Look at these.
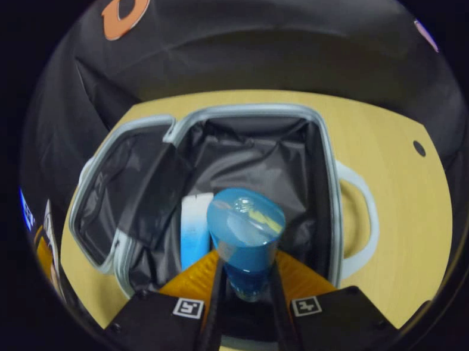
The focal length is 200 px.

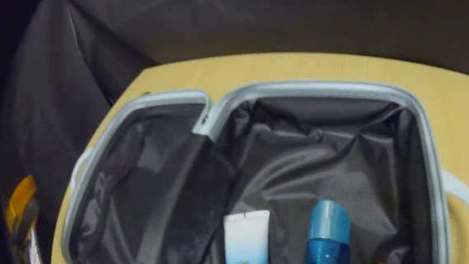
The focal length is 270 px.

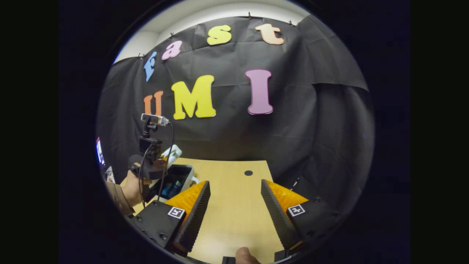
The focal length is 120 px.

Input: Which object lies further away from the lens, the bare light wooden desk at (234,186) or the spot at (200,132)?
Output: The spot at (200,132)
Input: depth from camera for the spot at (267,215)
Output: ~0.448 m
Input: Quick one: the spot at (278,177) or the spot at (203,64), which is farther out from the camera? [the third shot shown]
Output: The spot at (278,177)
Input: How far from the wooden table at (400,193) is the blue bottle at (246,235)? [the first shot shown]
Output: ~0.335 m
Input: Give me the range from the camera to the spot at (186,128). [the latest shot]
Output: ~0.809 m
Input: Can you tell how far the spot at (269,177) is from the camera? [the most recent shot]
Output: ~0.713 m
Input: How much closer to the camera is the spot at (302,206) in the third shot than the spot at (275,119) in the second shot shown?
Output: 0.263 m
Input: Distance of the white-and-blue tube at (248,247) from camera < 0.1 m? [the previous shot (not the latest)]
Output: No
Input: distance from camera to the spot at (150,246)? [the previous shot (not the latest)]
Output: ~0.200 m
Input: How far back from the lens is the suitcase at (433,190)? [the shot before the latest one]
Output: ~0.168 m
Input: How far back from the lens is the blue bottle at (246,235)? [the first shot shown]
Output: ~0.078 m
